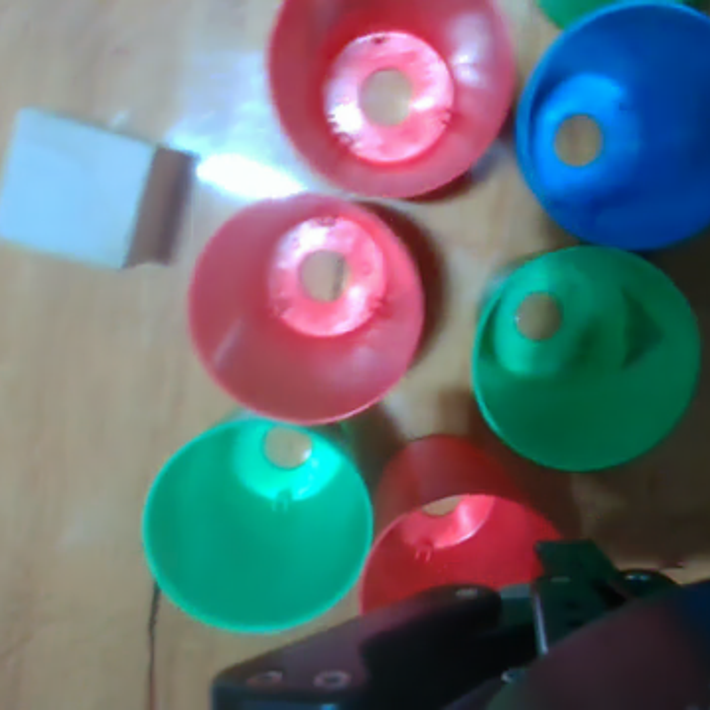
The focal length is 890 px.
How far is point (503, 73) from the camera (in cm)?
29.2
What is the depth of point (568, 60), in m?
0.326
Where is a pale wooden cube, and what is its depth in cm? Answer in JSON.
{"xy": [93, 184], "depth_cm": 31.9}
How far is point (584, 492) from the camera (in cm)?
40.5
